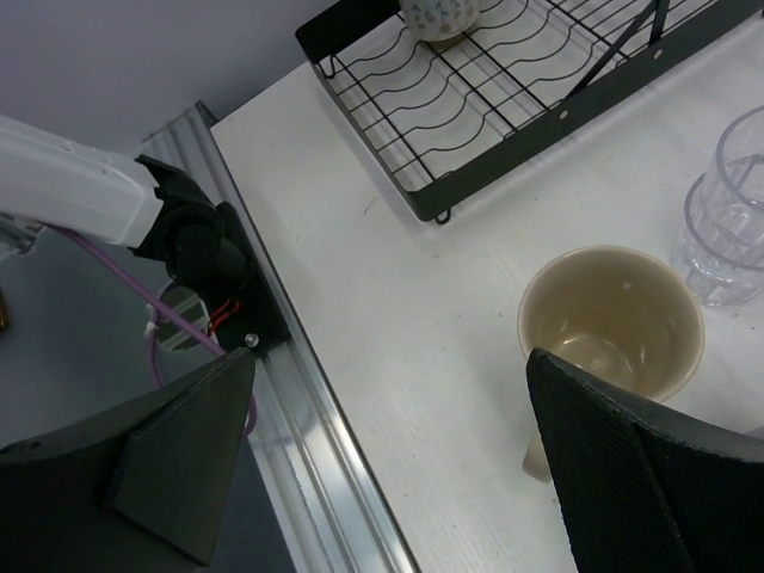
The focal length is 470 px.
How far is the mug at (609, 309) from my fingertips, in cm? Answer in JSON. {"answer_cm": 21.3}
Say whether the arm needs to shift left or right to align with the rack tray at (451, 114). Answer in JSON. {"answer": "right"}
